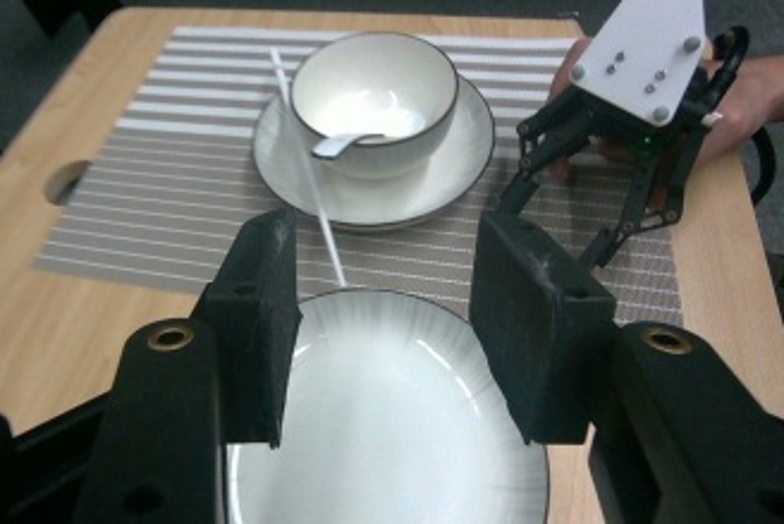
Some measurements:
Can the hand, opened 300 mm, get around the bowl near (376, 84)? -> Yes
how far is it the white chopstick near (278, 63) to the bowl near (376, 84)
In mm, please. Tell me briefly. -> Somewhere around 92 mm.
the depth at the white chopstick near (278, 63), in mm? Answer in a sentence. -> It's roughly 433 mm from the lens.
Depth estimate for the plate near (405, 451), please. In mm, please. Tell me briefly. -> Somewhere near 280 mm.
